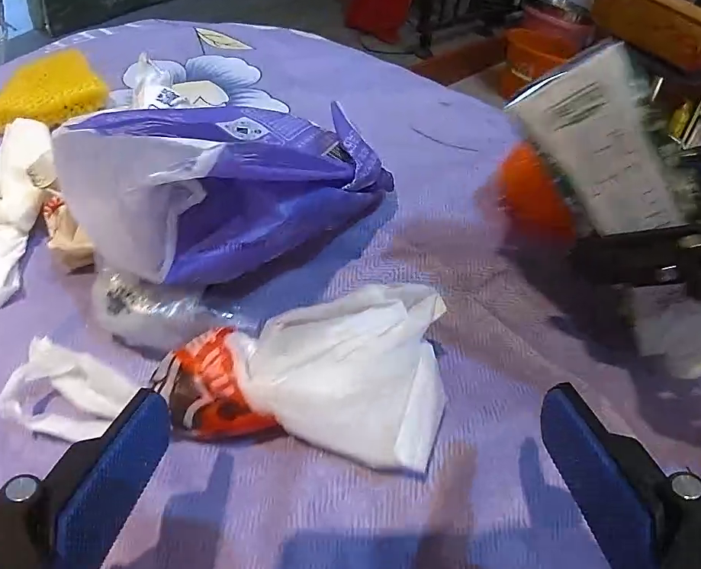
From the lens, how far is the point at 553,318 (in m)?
0.19

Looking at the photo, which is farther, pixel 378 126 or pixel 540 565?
pixel 378 126

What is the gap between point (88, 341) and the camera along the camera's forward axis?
17.4 centimetres

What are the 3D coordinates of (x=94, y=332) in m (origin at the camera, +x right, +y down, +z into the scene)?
(-0.109, 0.021, 0.177)

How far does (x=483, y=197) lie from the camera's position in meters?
0.24

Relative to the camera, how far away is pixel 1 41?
2.882 ft

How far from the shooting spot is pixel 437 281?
0.20 meters

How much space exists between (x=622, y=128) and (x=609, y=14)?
1.70 meters

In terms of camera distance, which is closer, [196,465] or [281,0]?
[196,465]

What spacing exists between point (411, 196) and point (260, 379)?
0.449ft

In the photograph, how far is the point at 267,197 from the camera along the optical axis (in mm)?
161

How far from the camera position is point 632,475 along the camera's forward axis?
0.226 ft

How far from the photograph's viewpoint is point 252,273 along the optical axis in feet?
0.64

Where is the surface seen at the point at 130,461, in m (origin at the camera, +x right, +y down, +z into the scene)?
(-0.047, 0.038, 0.087)

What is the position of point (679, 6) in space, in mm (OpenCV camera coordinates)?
(1136, -945, 1102)

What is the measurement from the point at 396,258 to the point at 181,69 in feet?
0.77

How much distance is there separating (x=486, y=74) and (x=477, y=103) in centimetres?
176.9

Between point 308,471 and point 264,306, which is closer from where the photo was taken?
point 308,471

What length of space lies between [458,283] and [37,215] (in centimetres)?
22.6

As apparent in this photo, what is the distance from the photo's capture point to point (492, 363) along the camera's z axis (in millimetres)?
173

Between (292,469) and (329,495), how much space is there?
15 mm

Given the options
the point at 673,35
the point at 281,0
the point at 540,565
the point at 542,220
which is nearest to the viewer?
the point at 540,565

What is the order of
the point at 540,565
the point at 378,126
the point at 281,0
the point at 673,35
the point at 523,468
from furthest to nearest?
the point at 281,0 > the point at 673,35 > the point at 378,126 > the point at 523,468 > the point at 540,565
